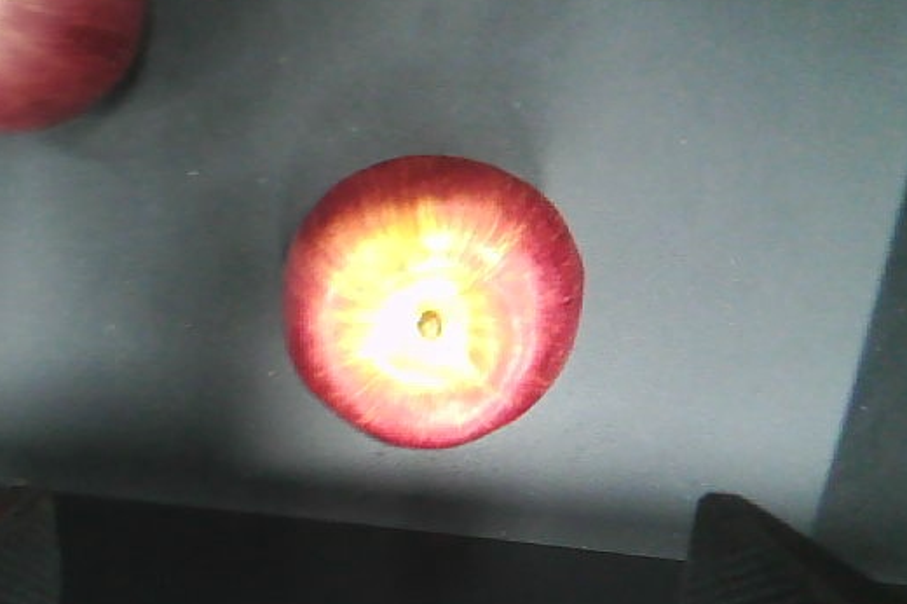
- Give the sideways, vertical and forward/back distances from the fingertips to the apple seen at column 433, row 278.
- 1 cm to the right, 1 cm up, 9 cm forward
